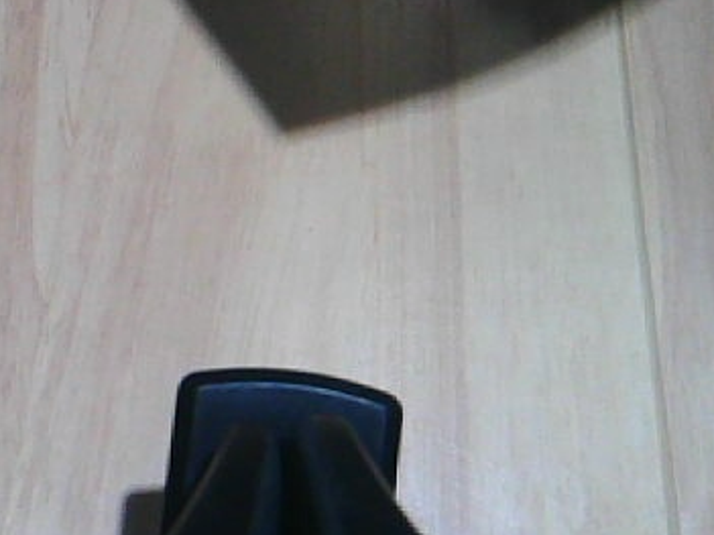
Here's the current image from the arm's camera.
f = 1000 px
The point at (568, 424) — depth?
238 mm

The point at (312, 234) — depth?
247 mm

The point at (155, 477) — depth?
219 mm

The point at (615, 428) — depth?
239 mm

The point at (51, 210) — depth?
238 mm

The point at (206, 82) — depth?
260 mm

